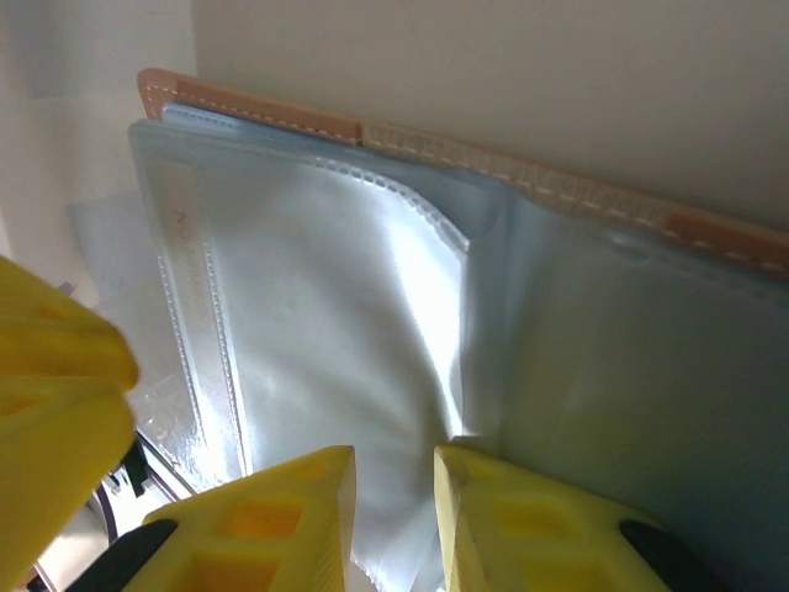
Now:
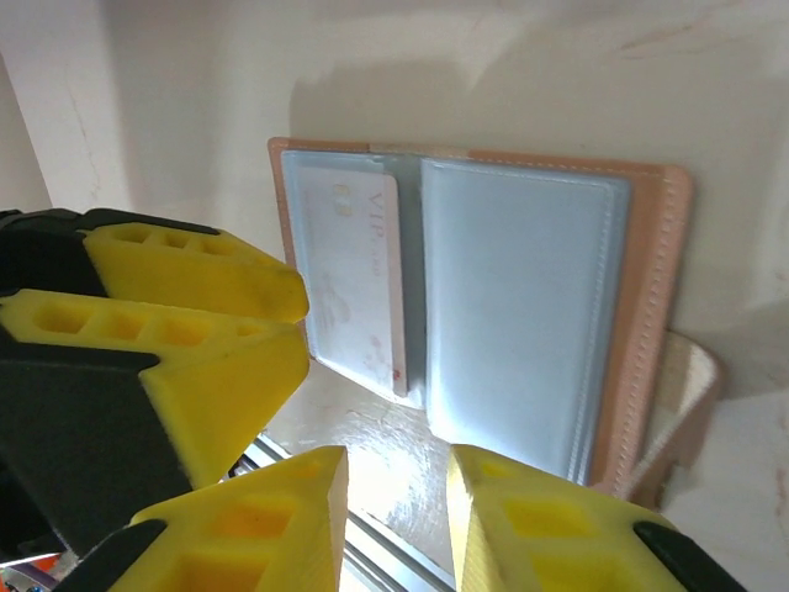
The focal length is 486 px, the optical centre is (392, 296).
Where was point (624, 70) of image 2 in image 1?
out of view
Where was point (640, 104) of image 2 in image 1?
out of view
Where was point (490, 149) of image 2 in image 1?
[752, 244]
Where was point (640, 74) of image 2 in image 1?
out of view
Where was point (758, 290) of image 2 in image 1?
out of view
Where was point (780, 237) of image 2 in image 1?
out of view
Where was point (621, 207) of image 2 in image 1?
out of view
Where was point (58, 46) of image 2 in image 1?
out of view
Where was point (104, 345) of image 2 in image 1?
out of view
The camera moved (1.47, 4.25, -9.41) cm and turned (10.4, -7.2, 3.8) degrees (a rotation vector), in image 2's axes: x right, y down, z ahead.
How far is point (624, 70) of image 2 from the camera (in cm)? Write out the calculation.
Same point in image 1: out of view, so can't triangulate
Depth ≈ 10.8 cm
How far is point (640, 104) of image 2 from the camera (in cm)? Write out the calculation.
Same point in image 1: out of view, so can't triangulate
Depth ≈ 10.8 cm
